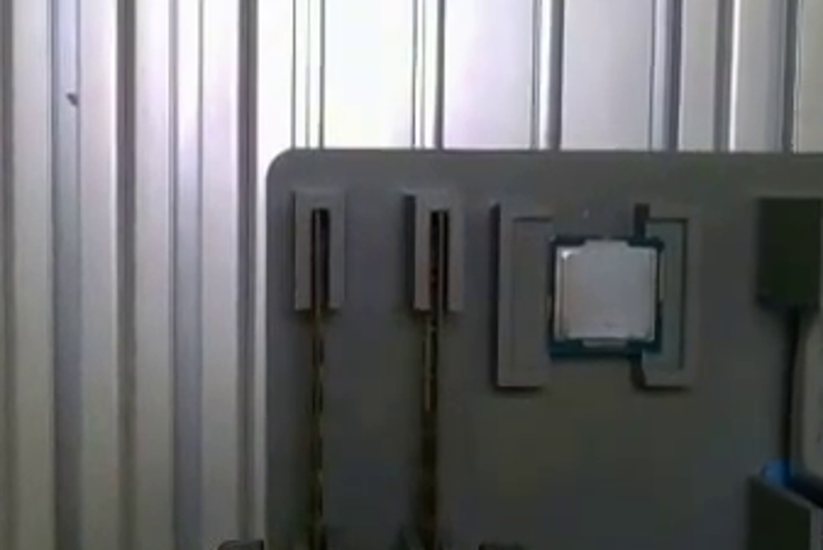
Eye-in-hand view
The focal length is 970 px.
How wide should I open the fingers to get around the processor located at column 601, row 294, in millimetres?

34

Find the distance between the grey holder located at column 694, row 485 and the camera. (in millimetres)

316

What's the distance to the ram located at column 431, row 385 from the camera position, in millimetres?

310

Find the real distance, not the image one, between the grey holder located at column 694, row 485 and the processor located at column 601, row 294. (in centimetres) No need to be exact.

7

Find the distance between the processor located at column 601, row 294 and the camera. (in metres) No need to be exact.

0.30

